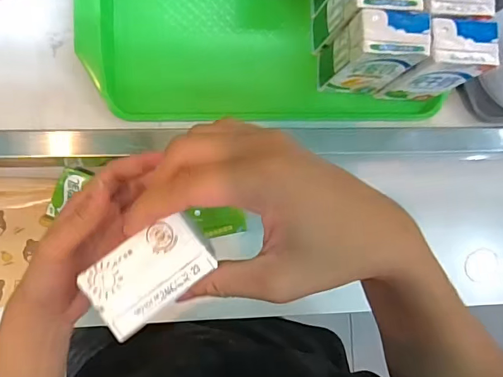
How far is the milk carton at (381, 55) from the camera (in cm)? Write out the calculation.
Opposite edges: (318, 52), (429, 52)
Actual size ≈ 11.1 cm
Apparent size = 429 - 318 = 111 px
Focal length ≈ 450 px
Distance = focal length × actual size / apparent size = 450 × 11.1 / 111 = 45.0 cm
